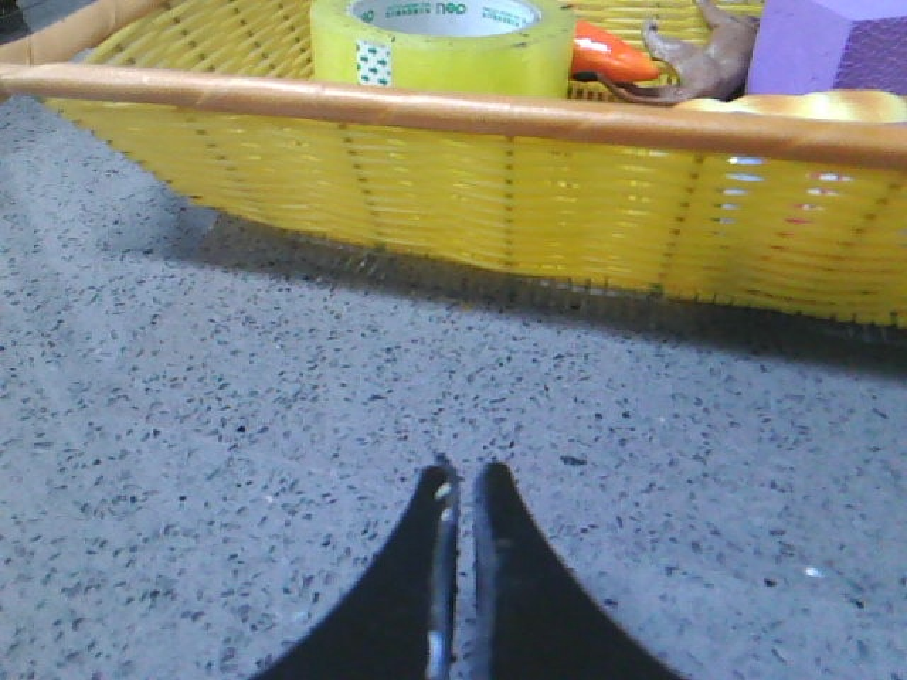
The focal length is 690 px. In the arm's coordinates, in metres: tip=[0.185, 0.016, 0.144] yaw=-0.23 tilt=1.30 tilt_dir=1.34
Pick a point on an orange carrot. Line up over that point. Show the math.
Orange carrot: at (610, 58)
Going straight down, the gripper lands at: (466, 638)
Error right in the image ≈ 0.079 m
Error up in the image ≈ 0.270 m
Image right, in the arm's axes = (cos(yaw), sin(yaw)) = (cos(-0.23), sin(-0.23)) = (0.974, -0.228)
Image up, in the arm's axes = (-sin(yaw), cos(yaw)) = (0.228, 0.974)
Move = error right × image right + error up × image up = 0.079 × (0.974, -0.228) + 0.270 × (0.228, 0.974) = (0.139, 0.245) m
Goal = tip + move = (0.185, 0.016) + (0.139, 0.245) = (0.324, 0.261) m
Length of the move = √(0.139² + 0.245²) = 0.282 m
Lined up before moving (within 0.02 m)? 0.282 ≥ 0.02, so no
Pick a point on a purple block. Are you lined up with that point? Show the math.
Purple block: at (829, 43)
Going straight down, the gripper lands at: (466, 638)
Error right in the image ≈ 0.151 m
Error up in the image ≈ 0.210 m
Image right, in the arm's axes = (cos(yaw), sin(yaw)) = (cos(-0.23), sin(-0.23)) = (0.974, -0.228)
Image up, in the arm's axes = (-sin(yaw), cos(yaw)) = (0.228, 0.974)
Move = error right × image right + error up × image up = 0.151 × (0.974, -0.228) + 0.210 × (0.228, 0.974) = (0.195, 0.170) m
Goal = tip + move = (0.185, 0.016) + (0.195, 0.170) = (0.380, 0.186) m
Length of the move = √(0.195² + 0.170²) = 0.259 m
Lined up (within 0.02 m)? 0.259 ≥ 0.02, so no
